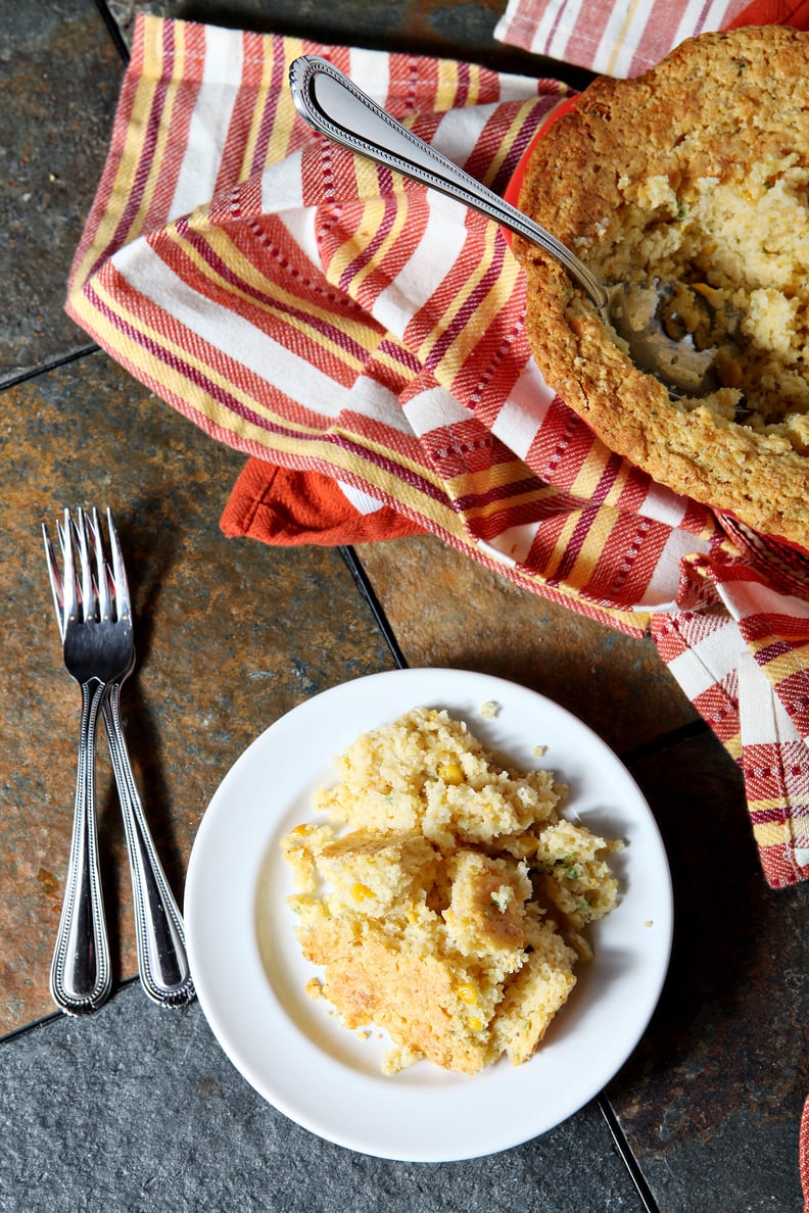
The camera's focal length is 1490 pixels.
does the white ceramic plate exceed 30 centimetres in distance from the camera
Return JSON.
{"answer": true}
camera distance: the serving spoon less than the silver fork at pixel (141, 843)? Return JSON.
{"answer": true}
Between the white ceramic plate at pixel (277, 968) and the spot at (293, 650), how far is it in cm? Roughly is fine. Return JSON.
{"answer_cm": 13}
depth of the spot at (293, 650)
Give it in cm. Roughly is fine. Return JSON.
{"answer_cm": 62}
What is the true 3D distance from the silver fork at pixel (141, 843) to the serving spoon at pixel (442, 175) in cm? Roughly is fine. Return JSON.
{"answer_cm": 28}
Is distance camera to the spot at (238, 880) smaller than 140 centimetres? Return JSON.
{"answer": true}
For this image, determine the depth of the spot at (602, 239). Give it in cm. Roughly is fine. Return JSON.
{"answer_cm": 53}
